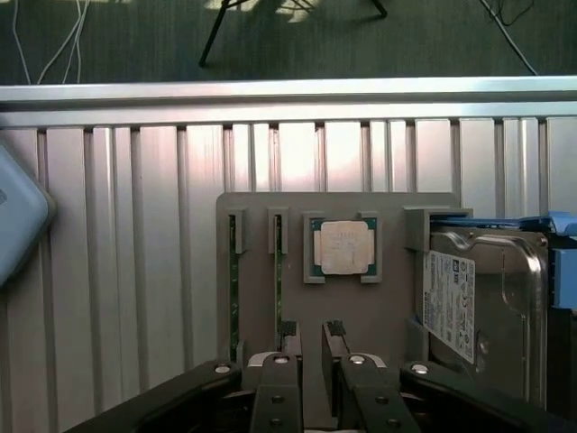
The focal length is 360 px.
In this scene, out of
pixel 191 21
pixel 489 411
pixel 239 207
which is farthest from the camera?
pixel 191 21

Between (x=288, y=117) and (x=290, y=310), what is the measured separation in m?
0.165

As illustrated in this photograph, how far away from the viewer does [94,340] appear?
30.3 centimetres

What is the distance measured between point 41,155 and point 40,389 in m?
0.201

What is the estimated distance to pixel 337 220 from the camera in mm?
293

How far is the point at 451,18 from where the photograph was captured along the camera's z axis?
44.86 inches

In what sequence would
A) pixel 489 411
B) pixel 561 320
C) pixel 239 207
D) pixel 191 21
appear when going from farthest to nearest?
pixel 191 21, pixel 239 207, pixel 561 320, pixel 489 411

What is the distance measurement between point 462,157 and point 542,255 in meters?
0.170

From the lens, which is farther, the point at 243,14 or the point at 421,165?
the point at 243,14

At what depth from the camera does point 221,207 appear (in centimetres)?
29.9

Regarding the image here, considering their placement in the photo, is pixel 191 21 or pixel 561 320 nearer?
pixel 561 320

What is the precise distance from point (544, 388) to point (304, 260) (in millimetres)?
171

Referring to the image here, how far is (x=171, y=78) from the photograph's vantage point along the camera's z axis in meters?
1.120

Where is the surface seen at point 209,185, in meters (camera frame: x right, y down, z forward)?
(-0.067, -0.030, 0.304)

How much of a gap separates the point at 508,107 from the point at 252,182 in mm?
235

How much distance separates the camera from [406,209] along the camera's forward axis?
0.299m

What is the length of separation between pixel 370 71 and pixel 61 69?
0.986 m

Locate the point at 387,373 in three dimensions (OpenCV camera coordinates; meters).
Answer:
(0.029, 0.045, 0.104)

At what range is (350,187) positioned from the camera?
0.305m

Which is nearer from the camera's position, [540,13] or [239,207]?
[239,207]

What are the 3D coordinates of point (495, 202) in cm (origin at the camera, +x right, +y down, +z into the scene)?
(18.3, -1.6, 31.1)

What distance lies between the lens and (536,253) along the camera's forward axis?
161mm

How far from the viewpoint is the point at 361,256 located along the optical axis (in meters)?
0.286
